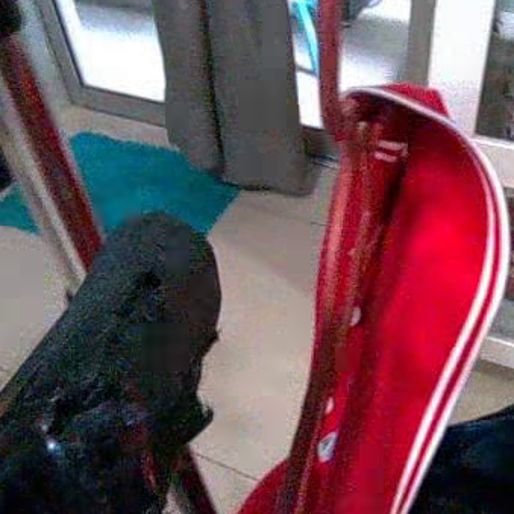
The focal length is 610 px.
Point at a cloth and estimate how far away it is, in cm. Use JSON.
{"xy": [59, 475], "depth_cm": 5.9}
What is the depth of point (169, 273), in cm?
8.2
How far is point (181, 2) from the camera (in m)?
0.959
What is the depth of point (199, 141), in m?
1.136
